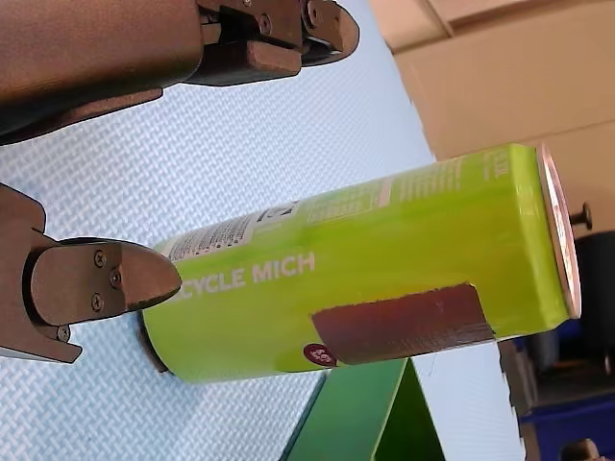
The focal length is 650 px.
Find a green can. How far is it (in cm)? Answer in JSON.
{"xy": [384, 260], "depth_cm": 17.4}
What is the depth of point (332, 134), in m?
0.416
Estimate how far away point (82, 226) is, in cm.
21.0
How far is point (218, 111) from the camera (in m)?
0.300
